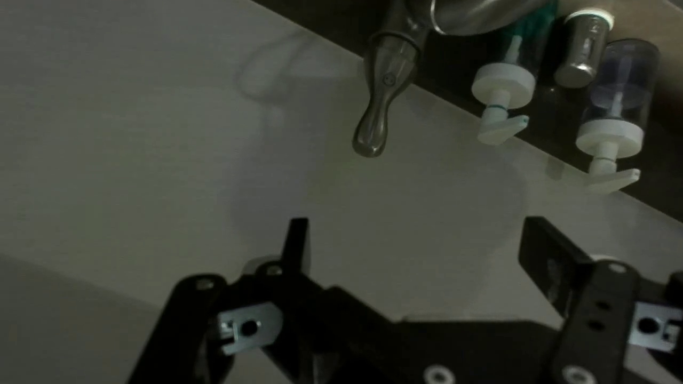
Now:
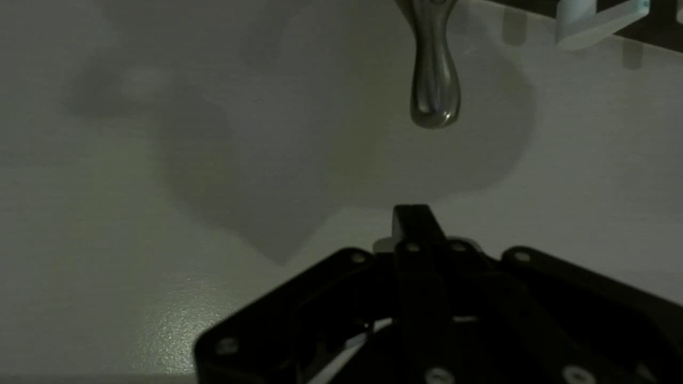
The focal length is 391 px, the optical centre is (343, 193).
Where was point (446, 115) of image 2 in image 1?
[373, 148]
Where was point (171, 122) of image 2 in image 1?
[198, 125]
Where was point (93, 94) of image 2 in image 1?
[151, 92]
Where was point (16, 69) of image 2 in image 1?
[107, 62]
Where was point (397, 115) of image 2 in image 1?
[364, 164]
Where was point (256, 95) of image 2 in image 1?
[264, 122]
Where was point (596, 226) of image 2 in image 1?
[509, 298]
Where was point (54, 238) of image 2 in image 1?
[85, 184]
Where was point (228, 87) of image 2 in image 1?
[245, 112]
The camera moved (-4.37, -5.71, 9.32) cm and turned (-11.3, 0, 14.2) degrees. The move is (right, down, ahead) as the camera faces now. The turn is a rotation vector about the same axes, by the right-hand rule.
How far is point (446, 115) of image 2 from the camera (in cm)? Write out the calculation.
In image 1: (373, 148)
Lens distortion: small
Corrected for the turn = (373, 148) rotated by (11.3, 0, -14.2) degrees = (352, 61)
Shift in x = 352 − 446 = -94 px
Pixels from centre = 352 − 343 = 9 px
Depth = (focal length × move right − pixels from centre × move ahead) / shift = (391 × (-4.37) − 9 × 9.32) / (-94) = (-1708.67 − 83.88) / (-94) = -1792.55 / (-94) = 19.1 cm
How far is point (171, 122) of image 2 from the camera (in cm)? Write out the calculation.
In image 1: (198, 125)
Lens distortion: small
Corrected for the turn = (198, 125) rotated by (11.3, 0, -14.2) degrees = (169, 83)
Shift in y = 83 − 122 = -39 px
Pixels from centre = 83 − 193 = -110 px
Depth = (focal length × move down − pixels from centre × move ahead) / shift = (391 × (-5.71) − (-110) × 9.32) / (-39) = (-2232.61 − (-1025.2)) / (-39) = -1207.41 / (-39) = 31.0 cm
